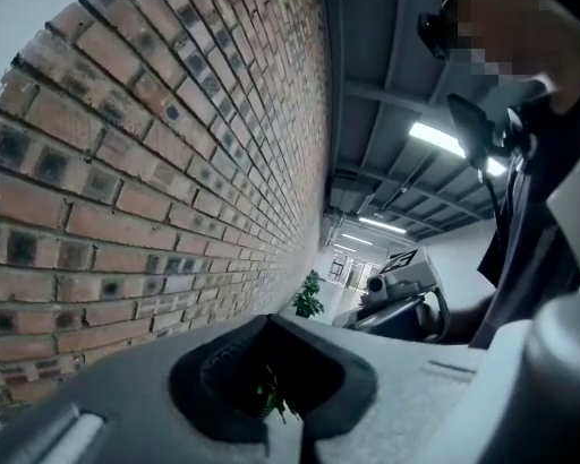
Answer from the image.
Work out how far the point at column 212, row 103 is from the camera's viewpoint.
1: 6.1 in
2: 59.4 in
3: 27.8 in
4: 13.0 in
4
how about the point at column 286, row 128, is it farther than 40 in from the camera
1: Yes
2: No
2
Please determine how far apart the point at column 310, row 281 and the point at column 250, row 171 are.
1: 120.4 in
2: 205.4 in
2
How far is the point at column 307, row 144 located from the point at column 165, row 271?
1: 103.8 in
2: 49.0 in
2
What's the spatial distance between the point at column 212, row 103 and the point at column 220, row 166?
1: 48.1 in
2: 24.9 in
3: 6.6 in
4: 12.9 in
3
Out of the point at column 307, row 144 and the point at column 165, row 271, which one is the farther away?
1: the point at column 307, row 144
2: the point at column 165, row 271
1
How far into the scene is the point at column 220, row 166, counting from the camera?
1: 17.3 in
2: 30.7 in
1
